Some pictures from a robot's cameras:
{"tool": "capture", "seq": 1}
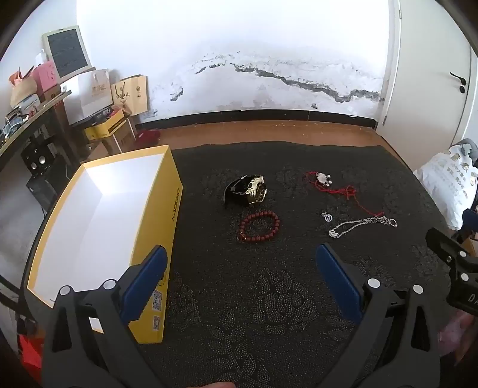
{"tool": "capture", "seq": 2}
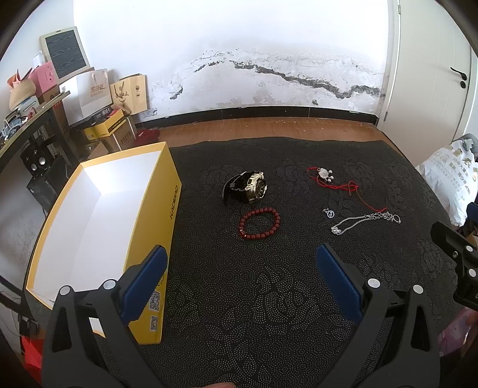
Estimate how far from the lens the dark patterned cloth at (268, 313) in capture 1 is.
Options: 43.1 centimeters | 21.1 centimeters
21.1 centimeters
